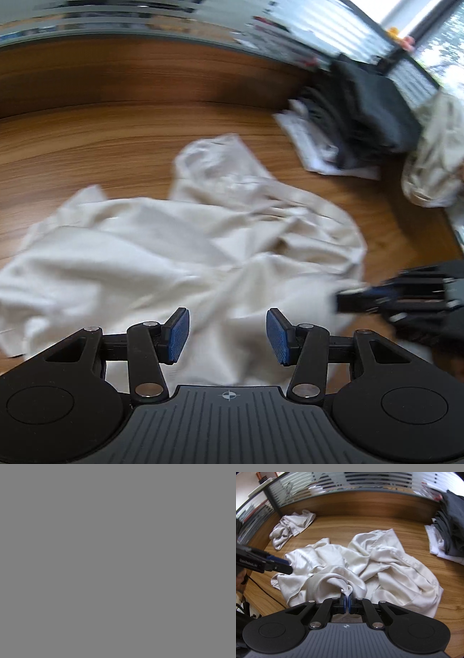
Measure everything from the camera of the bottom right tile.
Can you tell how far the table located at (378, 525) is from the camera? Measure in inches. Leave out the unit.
16.9
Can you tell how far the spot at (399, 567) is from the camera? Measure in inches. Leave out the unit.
11.3
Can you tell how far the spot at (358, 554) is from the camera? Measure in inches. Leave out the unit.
12.5
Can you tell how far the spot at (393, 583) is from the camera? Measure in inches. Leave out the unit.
9.4
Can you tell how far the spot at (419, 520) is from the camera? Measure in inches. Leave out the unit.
15.6
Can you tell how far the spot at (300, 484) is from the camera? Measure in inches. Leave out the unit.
16.2
